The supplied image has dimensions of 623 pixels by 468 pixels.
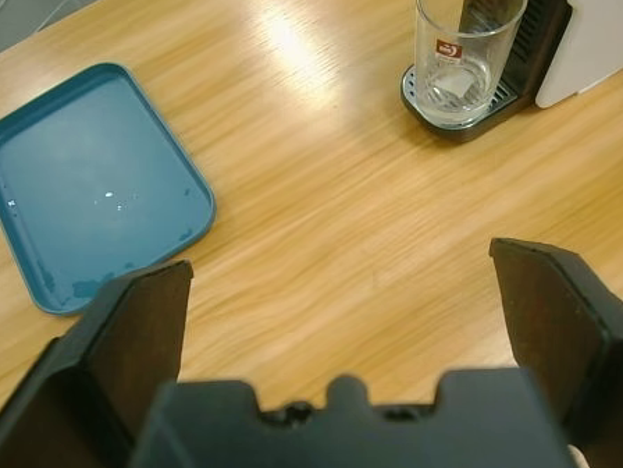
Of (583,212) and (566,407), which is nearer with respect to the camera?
(566,407)

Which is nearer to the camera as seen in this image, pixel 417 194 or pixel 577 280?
pixel 577 280

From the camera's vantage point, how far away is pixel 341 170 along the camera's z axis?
0.376 m

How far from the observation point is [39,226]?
394 millimetres

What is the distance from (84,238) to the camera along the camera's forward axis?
381 millimetres

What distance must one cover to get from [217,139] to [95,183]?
0.120m

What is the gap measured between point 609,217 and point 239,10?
419 mm

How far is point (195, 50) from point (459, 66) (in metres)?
0.288

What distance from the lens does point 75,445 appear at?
2.93 inches

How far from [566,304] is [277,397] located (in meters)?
0.250

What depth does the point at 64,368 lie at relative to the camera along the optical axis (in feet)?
0.238

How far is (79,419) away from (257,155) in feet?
1.107

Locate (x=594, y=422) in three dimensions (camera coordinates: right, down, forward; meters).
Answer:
(0.057, 0.037, 0.075)

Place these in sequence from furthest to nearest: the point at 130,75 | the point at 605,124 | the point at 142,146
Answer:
the point at 130,75 > the point at 142,146 > the point at 605,124

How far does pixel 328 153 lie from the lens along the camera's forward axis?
15.19 inches

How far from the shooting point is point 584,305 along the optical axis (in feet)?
0.253

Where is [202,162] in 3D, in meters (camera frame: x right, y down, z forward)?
(-0.100, -0.065, 0.402)

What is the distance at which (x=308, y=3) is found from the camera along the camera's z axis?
1.562 feet

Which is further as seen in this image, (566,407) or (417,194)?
(417,194)

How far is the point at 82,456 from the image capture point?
7.6 cm

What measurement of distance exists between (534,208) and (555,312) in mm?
279

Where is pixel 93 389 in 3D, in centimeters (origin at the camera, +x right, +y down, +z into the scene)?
(-4.0, 2.9, 7.6)

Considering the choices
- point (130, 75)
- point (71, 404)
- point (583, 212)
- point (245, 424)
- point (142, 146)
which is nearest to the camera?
point (245, 424)
